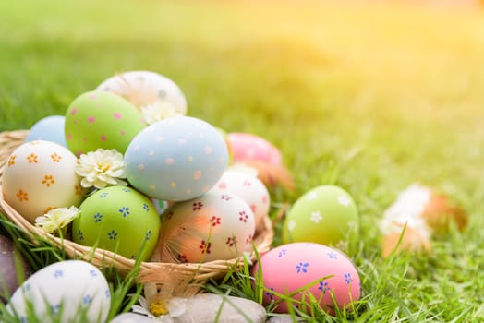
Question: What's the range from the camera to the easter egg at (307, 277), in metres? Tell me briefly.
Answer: The depth is 0.460 meters.

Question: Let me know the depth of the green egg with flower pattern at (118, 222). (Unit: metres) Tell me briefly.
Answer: Depth: 0.453 meters.

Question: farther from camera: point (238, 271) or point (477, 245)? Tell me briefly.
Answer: I'd go with point (477, 245).

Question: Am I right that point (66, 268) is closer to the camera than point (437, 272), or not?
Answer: Yes.

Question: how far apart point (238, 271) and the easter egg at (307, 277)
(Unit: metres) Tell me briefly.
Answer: ~0.039 meters

